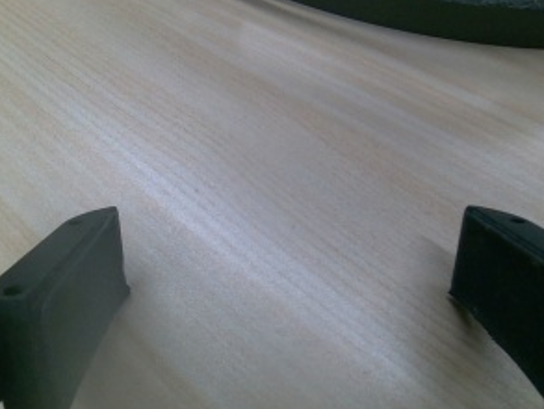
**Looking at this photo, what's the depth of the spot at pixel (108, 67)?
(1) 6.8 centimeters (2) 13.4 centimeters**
2

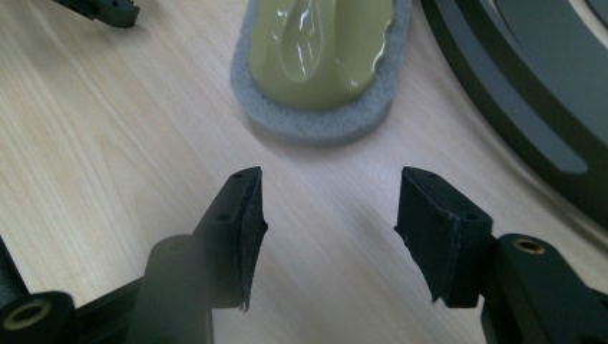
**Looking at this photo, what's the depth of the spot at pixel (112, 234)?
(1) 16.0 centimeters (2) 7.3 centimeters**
1

